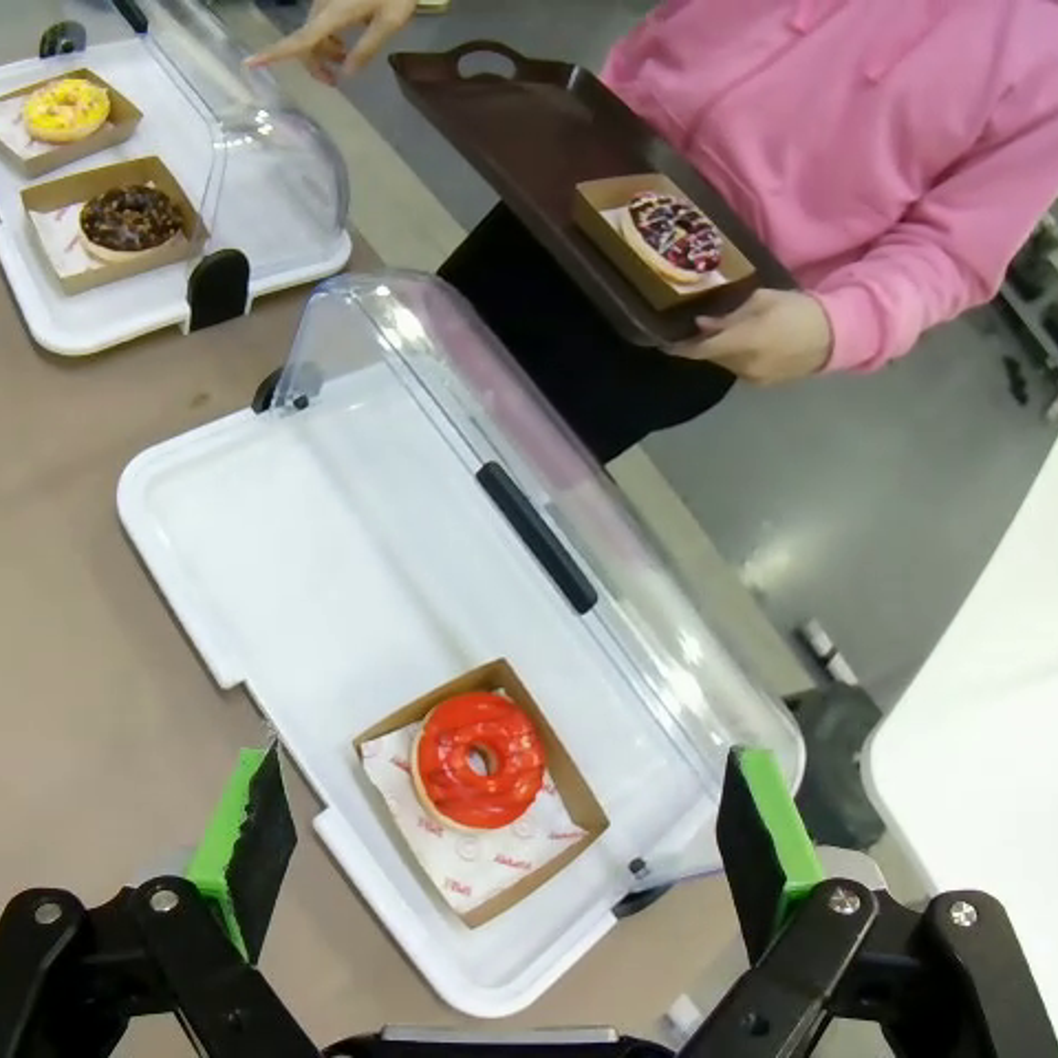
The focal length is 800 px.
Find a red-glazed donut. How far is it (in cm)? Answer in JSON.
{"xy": [479, 721], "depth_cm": 52.4}
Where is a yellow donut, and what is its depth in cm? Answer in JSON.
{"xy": [62, 111], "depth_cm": 63.7}
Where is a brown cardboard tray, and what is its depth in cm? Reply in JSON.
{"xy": [490, 677], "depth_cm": 55.3}
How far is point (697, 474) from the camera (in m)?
2.179
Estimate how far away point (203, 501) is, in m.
0.551
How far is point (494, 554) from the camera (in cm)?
63.2
